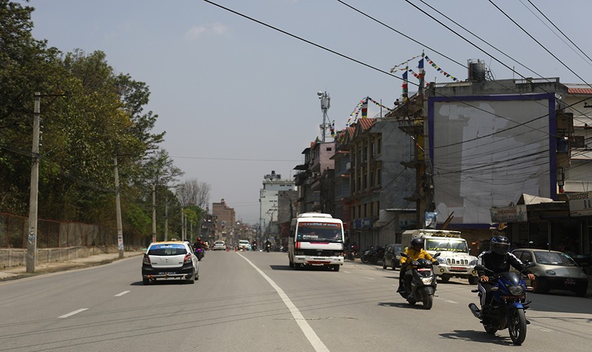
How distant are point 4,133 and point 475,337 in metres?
34.0

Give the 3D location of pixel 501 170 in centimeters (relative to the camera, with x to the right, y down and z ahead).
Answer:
(1623, -45, 5300)

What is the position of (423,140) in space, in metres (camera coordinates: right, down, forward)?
(11.09, -3.10, 58.34)

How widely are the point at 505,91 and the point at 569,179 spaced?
13.7 meters

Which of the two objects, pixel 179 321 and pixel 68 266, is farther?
pixel 68 266

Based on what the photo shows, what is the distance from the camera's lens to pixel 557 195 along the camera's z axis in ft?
168

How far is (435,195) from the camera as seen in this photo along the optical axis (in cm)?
5372

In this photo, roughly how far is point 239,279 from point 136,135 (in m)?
40.8

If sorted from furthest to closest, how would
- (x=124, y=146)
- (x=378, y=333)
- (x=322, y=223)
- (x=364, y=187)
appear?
(x=364, y=187) → (x=124, y=146) → (x=322, y=223) → (x=378, y=333)

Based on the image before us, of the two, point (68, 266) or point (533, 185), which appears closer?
point (68, 266)

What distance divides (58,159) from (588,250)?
32198mm

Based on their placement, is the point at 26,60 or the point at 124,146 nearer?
the point at 26,60

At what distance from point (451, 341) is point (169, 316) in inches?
225

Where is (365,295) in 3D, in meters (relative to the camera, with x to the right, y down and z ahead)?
(1.99, 3.42, 19.20)

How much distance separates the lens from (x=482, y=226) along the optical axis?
172 feet

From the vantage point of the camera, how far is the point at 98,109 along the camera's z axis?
163ft

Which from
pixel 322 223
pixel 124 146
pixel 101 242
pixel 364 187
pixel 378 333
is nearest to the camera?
pixel 378 333

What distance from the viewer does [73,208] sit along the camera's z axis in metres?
53.6

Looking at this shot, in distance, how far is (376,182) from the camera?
67.4m

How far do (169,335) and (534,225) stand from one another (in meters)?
31.8

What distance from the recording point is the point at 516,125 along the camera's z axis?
174ft

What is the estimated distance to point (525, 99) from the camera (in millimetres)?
53125

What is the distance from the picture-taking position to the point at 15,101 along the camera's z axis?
114 ft
